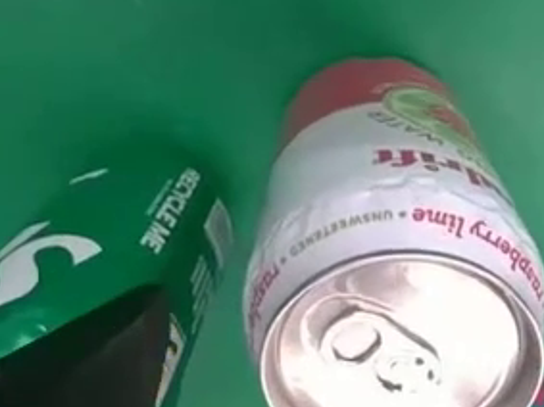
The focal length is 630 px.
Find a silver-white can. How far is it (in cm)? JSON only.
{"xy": [396, 283], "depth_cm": 11.7}
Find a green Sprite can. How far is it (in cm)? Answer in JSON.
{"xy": [131, 229], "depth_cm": 17.4}
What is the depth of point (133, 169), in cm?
20.5
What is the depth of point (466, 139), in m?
0.158
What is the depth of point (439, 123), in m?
0.155
